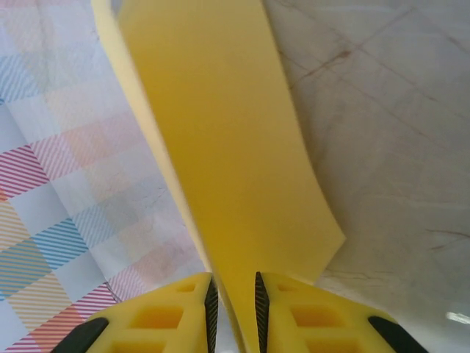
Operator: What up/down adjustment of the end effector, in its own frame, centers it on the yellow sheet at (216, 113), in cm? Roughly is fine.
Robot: 5 up
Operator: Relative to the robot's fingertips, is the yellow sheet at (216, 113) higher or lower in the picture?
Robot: higher
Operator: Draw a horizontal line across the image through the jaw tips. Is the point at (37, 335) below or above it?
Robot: below
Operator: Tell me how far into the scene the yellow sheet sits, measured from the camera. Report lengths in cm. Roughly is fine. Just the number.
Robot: 8
